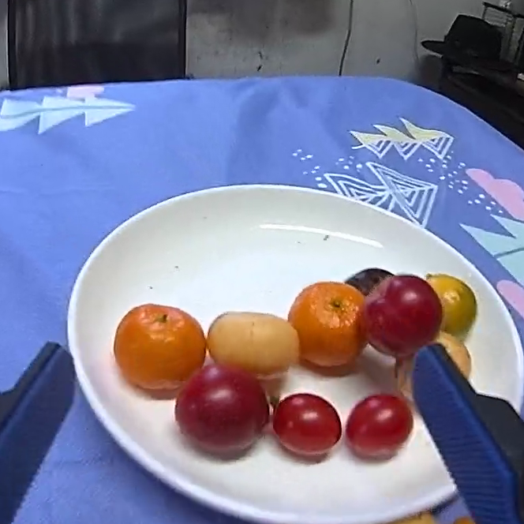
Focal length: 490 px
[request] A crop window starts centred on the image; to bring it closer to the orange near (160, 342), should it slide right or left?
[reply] Left.
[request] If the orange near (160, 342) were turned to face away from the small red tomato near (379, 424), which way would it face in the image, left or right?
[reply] Left.
